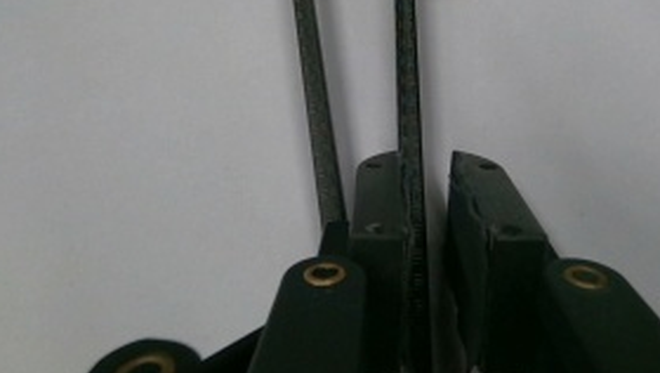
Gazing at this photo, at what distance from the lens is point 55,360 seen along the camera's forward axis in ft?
0.375

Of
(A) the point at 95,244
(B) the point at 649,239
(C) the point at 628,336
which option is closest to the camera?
(C) the point at 628,336

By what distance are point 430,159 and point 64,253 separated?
85 mm

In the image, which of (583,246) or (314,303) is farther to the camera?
(583,246)

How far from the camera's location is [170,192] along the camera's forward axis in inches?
4.86

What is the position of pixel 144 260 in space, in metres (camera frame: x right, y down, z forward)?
(-0.041, 0.016, 0.119)

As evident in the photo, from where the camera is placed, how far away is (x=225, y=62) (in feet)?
0.440

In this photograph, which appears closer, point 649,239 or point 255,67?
point 649,239

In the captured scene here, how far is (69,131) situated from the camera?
134 mm

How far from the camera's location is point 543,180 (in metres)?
0.110

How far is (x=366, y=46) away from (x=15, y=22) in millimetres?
101

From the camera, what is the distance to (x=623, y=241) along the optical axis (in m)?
0.102

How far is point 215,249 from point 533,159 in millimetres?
74

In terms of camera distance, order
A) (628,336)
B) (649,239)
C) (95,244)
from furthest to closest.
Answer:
(95,244) > (649,239) > (628,336)

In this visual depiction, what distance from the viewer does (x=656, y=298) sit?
98mm

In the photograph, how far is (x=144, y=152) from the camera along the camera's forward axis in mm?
129

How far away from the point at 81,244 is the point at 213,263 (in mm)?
32

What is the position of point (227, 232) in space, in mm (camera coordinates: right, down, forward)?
(-23, 10, 118)

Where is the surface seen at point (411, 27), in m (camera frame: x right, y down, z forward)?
(0.021, -0.040, 0.127)

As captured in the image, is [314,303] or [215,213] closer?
[314,303]

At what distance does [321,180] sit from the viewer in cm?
11.6

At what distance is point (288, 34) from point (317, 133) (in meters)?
0.031

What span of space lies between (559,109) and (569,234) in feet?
0.098
